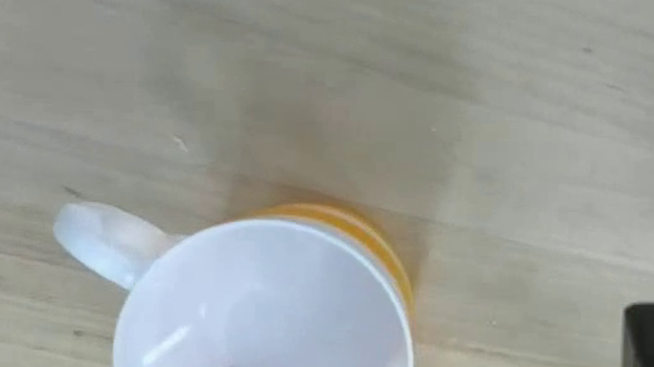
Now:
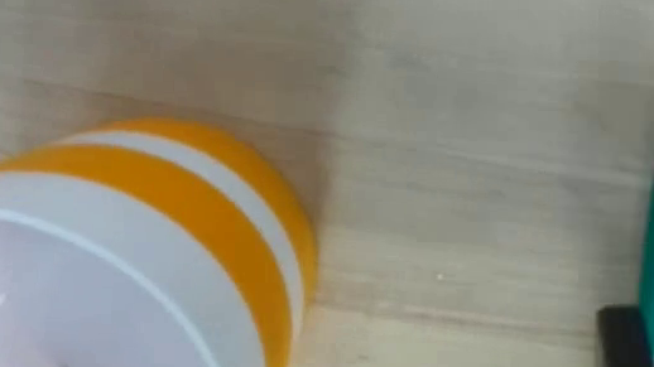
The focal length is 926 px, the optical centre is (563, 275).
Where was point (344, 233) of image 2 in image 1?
[432, 289]
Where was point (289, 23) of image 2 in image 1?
[413, 148]
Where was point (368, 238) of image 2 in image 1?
[447, 294]
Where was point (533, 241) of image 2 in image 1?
[559, 301]
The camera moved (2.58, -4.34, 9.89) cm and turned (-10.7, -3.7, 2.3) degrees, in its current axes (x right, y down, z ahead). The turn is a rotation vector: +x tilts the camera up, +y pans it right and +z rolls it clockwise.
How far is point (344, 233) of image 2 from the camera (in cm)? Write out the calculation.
Match in image 1: (432, 289)
Lens distortion: small
Without the rotation = (432, 289) rotated by (10.7, 3.7, -2.3) degrees = (488, 119)
Disparity in x = 488 - 344 = 144 px
Pixels from centre = 488 - 563 = -75 px
Depth = (focal length * move right - pixels from centre * move ahead) / disparity = (926 * 2.58 - (-75) * 9.89) / 144 = (2389.08 - (-741.75)) / 144 = 3130.83 / 144 = 21.7 cm
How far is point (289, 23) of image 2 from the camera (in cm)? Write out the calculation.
Match in image 1: (413, 148)
Lens distortion: small
Without the rotation = (413, 148) rotated by (10.7, 3.7, -2.3) degrees = (460, -28)
Disparity in x = 460 - 289 = 171 px
Pixels from centre = 460 - 563 = -103 px
Depth = (focal length * move right - pixels from centre * move ahead) / disparity = (926 * 2.58 - (-103) * 9.89) / 171 = (2389.08 - (-1018.67)) / 171 = 3407.75 / 171 = 19.9 cm
